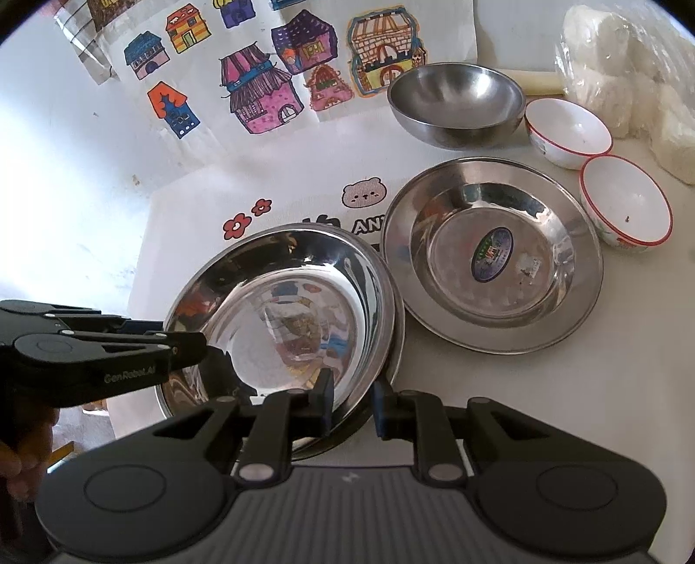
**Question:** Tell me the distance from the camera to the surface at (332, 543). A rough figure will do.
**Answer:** 4 centimeters

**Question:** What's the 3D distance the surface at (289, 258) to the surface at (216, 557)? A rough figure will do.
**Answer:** 19 centimeters

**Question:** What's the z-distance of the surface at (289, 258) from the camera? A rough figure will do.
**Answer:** 20 centimeters

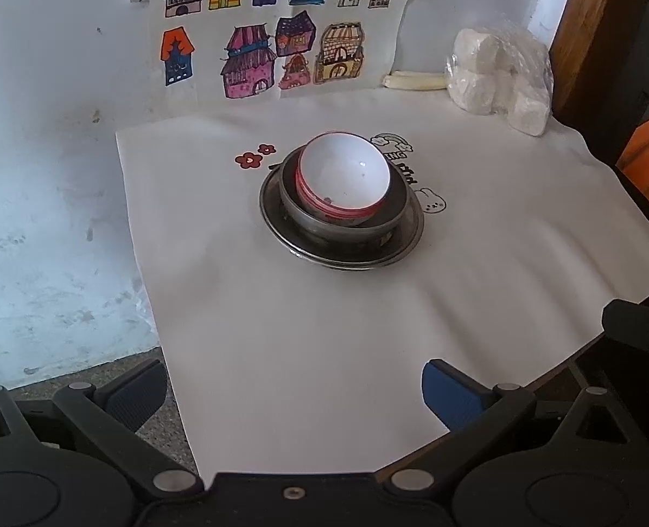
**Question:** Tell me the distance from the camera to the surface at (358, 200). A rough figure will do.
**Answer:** 38 centimeters

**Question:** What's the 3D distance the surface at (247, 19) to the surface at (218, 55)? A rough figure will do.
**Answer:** 6 centimeters

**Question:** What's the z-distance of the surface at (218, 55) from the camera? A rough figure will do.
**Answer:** 48 centimeters

